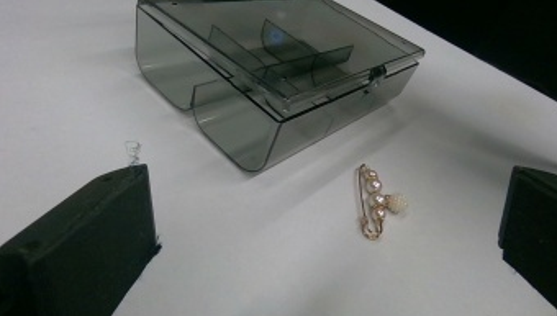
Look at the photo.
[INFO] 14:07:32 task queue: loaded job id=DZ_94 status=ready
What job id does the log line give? The job id in the log line is DZ_94.
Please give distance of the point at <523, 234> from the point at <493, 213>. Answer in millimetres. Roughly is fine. 205
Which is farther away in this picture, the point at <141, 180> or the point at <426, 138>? point at <426, 138>
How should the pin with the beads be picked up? Gently, without pulling on the beads.
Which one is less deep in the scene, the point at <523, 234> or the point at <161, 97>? point at <523, 234>
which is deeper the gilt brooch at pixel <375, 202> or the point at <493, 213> point at <493, 213>
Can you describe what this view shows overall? A clear grey plastic box with a lid and inner dividers sits on a white surface. In front of it lies a gold-coloured safety-pin brooch with pearl-like beads. Two dark gripper fingers reach in from the left and right edges.
